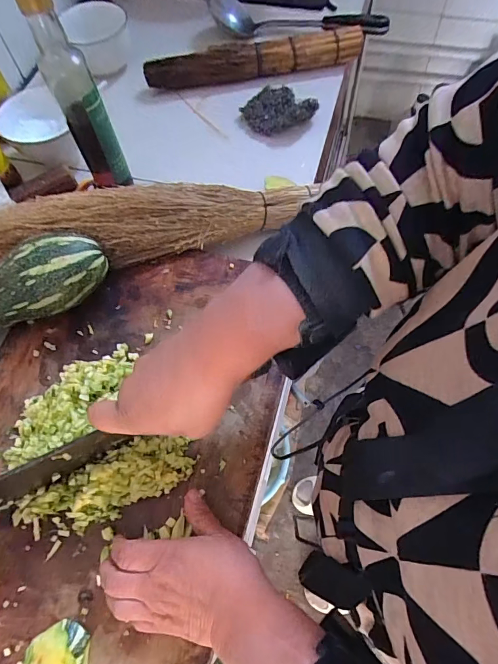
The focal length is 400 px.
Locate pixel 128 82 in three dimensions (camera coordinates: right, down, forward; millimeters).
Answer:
(-186, -382, 700)

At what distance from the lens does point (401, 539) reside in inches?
8.26

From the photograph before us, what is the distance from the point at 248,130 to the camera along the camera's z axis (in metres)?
0.636

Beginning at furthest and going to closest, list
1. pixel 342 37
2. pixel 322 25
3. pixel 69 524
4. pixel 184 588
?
1. pixel 322 25
2. pixel 342 37
3. pixel 69 524
4. pixel 184 588

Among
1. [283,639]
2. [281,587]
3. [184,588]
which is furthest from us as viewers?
[281,587]

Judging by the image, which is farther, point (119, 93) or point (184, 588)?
point (119, 93)

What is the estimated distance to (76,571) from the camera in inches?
13.12

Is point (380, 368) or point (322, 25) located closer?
point (380, 368)

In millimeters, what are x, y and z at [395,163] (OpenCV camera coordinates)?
(83, -92, 236)

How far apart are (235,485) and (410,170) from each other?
0.945 ft

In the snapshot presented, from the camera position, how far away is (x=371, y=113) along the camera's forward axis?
5.511 feet

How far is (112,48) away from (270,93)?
246 millimetres

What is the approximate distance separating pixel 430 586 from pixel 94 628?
28.2 centimetres

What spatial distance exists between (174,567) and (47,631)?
12.3cm

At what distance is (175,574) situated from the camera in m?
0.282

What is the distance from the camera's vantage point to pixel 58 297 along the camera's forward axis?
425 mm

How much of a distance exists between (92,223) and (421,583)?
0.441 metres

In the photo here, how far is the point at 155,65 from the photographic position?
0.657m

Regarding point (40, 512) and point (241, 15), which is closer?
point (40, 512)

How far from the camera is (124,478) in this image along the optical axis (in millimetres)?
354

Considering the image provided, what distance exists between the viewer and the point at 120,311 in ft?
1.528

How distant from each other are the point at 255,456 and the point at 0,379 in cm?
28.5

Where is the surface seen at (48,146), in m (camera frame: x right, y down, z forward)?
(-0.263, -0.238, 0.586)
